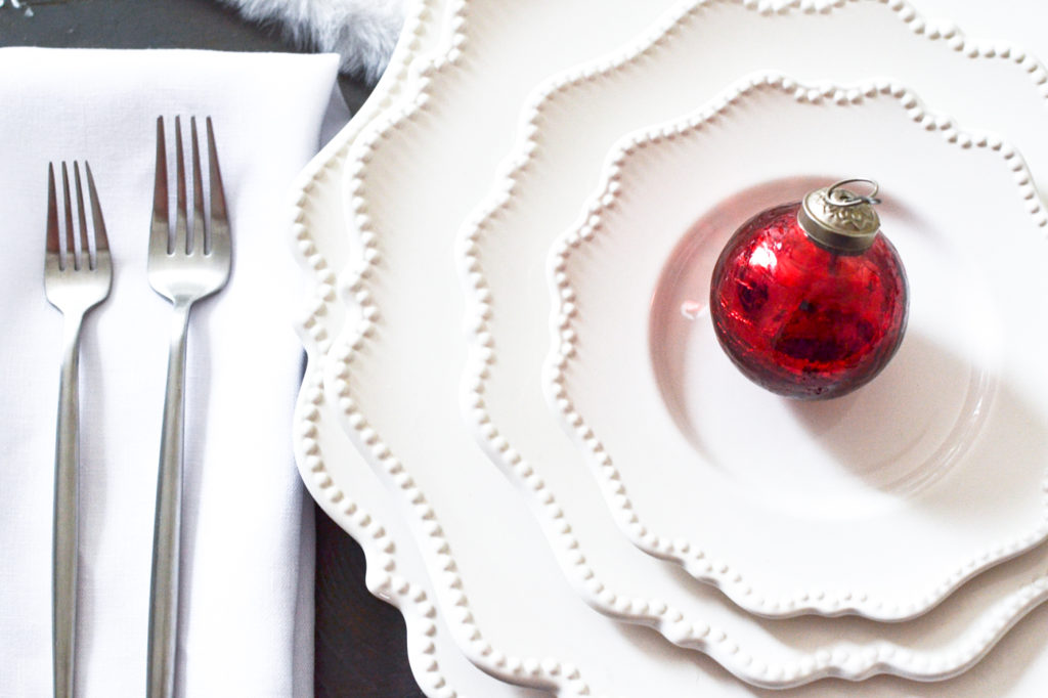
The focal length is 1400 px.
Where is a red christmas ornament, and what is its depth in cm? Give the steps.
Location: (811, 295)
Opposite edges: (779, 393), (849, 179)
Size in pixels = √((849 - 779)² + (393 - 179)²) = 225 px
Real size ≈ 6.6 cm
Depth = focal length × real size / size in pixels = 1400 × 6.6 / 225 = 41.1 cm
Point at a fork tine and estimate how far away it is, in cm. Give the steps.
Location: (160, 198)
Opposite edges: (158, 255), (162, 117)
Size in pixels = √((162 - 158)² + (255 - 117)²) = 138 px
Real size ≈ 4.9 cm
Depth = focal length × real size / size in pixels = 1400 × 4.9 / 138 = 49.7 cm
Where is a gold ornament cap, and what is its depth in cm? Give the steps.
Location: (840, 217)
Opposite edges: (796, 217), (879, 217)
Size in pixels = 879 - 796 = 83 px
Real size ≈ 2.3 cm
Depth = focal length × real size / size in pixels = 1400 × 2.3 / 83 = 38.8 cm
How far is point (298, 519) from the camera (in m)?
0.483
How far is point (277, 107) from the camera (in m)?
0.509
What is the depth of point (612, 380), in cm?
43.0
